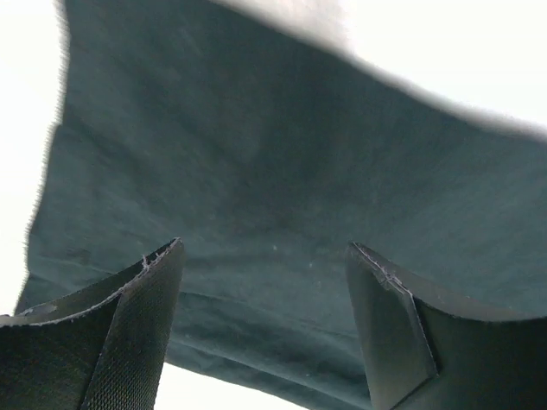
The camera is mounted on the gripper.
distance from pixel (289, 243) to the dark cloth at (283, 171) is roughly 0.042 meters
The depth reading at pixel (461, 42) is 0.137 meters.
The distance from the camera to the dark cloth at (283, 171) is 0.167 meters.
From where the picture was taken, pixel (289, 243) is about 0.184 meters away.
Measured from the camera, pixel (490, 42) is 0.137 meters away.
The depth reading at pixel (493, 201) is 0.165 meters.
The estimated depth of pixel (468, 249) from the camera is 0.177 meters.
